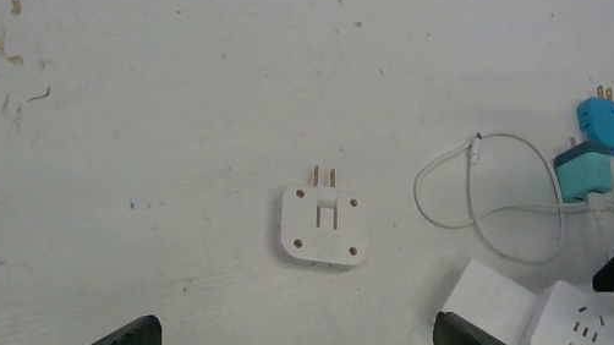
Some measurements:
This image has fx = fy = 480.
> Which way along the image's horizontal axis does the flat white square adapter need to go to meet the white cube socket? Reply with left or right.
right
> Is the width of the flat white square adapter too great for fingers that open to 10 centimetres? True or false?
False
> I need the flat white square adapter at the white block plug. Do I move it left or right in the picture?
right
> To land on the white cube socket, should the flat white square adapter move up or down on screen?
down
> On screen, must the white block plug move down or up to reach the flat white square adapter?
up
